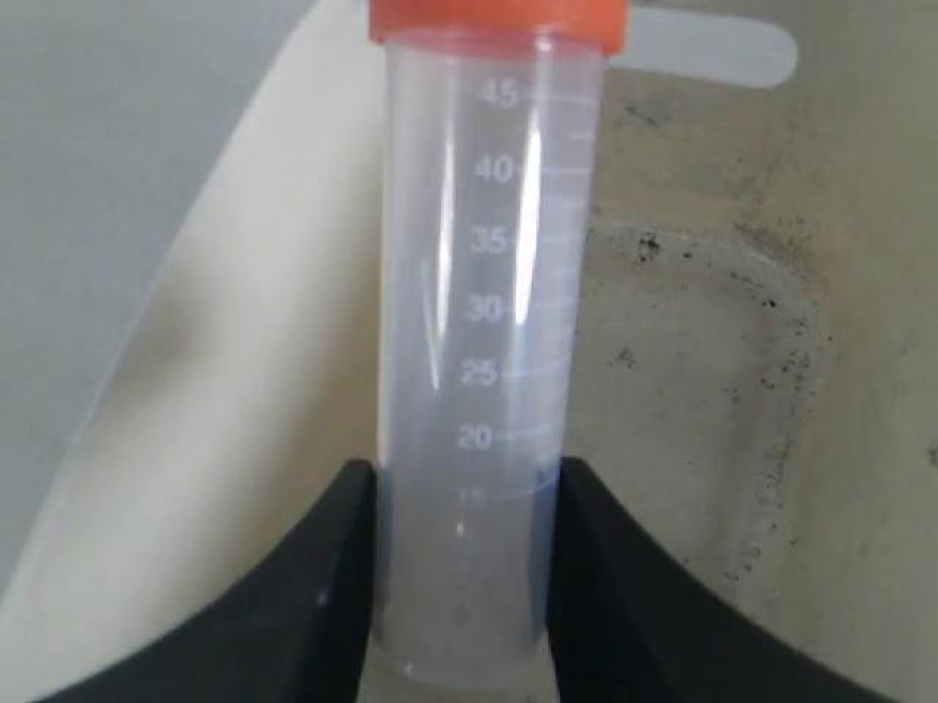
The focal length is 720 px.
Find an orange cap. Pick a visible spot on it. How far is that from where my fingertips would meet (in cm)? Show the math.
Where the fingertips would meet: pixel (463, 513), depth ~ 12.0 cm
Orange cap: pixel (604, 28), depth ~ 9.2 cm
Forward = object depth - fingertip depth = 9.2 - 12.0 = -2.8 cm
Right of the fingertips ~ 1.8 cm
Down from the fingertips ~ -6.9 cm
Straight-line distance = sqrt(forward**2 + right**2 + down**2) = sqrt((-2.8)**2 + 1.8**2 + (-6.9)**2) = 7.7 cm
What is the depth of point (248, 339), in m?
0.21
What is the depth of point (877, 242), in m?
0.21
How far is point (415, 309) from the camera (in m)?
0.10
